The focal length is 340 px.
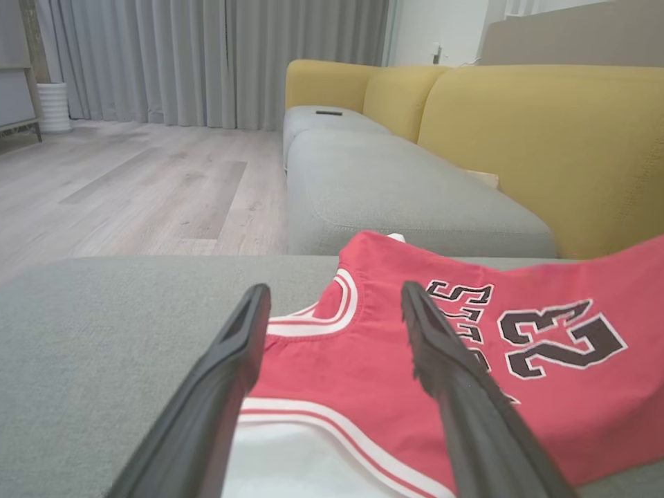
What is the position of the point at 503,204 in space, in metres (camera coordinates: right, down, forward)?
(0.403, -0.105, 0.795)

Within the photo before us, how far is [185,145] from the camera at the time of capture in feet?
8.670

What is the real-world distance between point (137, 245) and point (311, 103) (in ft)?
6.545

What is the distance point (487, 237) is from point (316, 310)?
511 millimetres

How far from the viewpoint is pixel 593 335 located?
246 mm

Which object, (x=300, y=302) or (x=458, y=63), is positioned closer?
(x=300, y=302)

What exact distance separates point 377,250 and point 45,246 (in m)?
1.246

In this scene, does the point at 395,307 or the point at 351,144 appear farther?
the point at 351,144

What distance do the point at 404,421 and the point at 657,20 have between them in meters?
1.262

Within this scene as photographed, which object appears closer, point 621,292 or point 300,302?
point 621,292

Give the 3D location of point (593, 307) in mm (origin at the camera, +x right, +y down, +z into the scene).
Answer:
(212, 47, 266)

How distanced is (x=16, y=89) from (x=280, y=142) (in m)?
1.810

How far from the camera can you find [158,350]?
0.265m

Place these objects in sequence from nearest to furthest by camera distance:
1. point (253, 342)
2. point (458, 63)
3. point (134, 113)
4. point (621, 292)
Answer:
point (253, 342)
point (621, 292)
point (458, 63)
point (134, 113)

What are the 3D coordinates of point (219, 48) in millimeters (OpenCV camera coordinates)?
(-1049, -1879, 3198)

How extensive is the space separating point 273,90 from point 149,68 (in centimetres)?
116.5

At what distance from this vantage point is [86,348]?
10.41 inches

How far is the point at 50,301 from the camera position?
323mm

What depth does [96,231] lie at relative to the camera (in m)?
1.235

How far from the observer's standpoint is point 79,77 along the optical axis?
3137mm

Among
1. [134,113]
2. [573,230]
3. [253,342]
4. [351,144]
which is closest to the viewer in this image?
[253,342]

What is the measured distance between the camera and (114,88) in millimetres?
3221

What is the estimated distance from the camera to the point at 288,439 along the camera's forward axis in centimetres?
19.5
